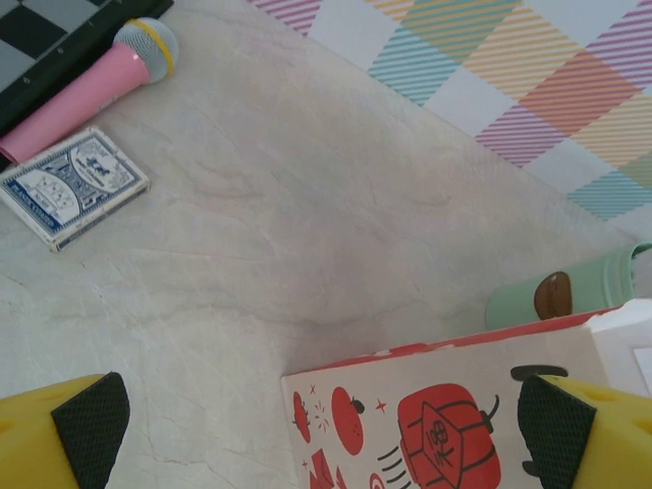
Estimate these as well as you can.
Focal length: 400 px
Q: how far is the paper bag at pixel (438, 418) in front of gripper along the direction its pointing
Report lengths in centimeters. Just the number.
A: 4.8
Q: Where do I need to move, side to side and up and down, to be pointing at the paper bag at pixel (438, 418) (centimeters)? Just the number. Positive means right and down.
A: (4.8, 6.3)
